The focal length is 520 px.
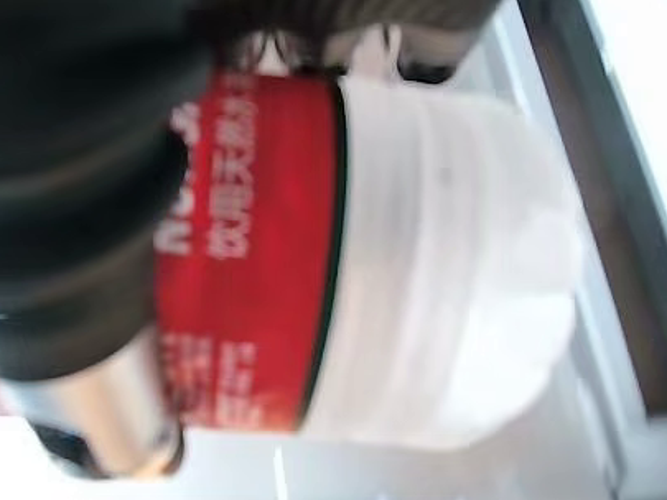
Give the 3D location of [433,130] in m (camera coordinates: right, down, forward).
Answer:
(0.016, -0.019, 0.093)

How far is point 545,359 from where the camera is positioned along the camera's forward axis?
0.311 ft

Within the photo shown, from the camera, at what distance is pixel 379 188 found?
0.281 feet

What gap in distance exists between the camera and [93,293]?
0.061 meters

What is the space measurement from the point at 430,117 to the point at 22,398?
0.259 ft

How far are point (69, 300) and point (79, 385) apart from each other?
0.053ft

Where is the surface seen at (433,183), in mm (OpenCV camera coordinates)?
(15, -10, 89)

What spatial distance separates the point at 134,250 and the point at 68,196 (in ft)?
0.038

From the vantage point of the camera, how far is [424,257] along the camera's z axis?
85mm

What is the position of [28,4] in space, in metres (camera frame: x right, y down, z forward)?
(-0.024, -0.020, 0.041)

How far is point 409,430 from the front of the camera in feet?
0.316

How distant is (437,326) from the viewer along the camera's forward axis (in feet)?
0.289

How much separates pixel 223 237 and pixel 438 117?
0.139ft

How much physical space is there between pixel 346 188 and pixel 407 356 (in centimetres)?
2.9

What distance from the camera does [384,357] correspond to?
0.088 m

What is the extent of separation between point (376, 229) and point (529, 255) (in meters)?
0.025

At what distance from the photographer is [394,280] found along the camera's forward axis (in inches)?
3.33

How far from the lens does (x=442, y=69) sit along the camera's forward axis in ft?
0.359

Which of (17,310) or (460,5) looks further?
(460,5)

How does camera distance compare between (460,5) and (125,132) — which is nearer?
(125,132)

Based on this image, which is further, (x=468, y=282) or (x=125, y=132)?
(x=468, y=282)
